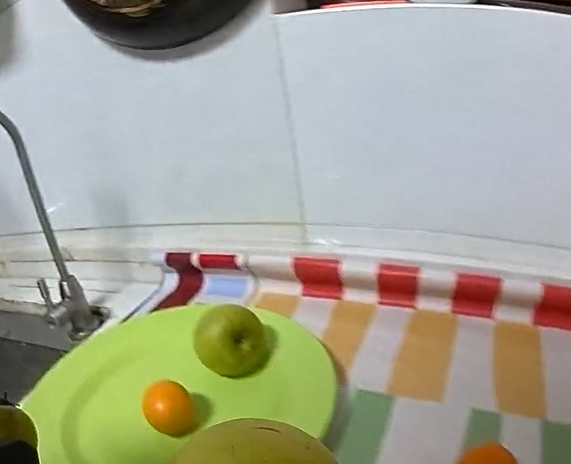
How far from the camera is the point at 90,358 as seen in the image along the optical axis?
0.331 m

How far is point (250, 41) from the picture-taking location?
1.194 ft

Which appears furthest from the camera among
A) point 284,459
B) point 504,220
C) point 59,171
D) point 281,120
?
point 59,171

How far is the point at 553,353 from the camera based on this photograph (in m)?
0.299

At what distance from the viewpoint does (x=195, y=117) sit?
1.349 ft

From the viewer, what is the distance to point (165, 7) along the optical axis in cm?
33.6

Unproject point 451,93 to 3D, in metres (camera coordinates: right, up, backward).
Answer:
(0.123, 0.110, -0.323)

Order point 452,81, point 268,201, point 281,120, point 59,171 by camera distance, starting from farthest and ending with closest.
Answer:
point 59,171 > point 268,201 > point 281,120 > point 452,81

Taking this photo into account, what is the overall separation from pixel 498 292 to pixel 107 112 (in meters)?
0.399

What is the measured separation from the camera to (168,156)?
439 mm

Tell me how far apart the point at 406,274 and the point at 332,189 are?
0.308 feet

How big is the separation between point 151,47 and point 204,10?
0.234 ft

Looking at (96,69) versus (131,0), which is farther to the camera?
(96,69)

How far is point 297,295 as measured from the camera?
1.369ft

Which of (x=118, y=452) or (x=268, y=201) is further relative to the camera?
(x=268, y=201)

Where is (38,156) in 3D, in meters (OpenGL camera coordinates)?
(-0.292, 0.109, -0.502)

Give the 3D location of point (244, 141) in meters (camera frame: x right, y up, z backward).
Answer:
(-0.035, 0.082, -0.405)

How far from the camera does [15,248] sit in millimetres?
581

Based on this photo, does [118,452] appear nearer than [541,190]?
Yes

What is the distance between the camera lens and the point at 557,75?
0.284 metres

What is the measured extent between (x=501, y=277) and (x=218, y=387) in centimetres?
23.3

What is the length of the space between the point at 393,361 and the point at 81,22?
1.404 ft

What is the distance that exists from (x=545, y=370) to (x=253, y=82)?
31.8 centimetres
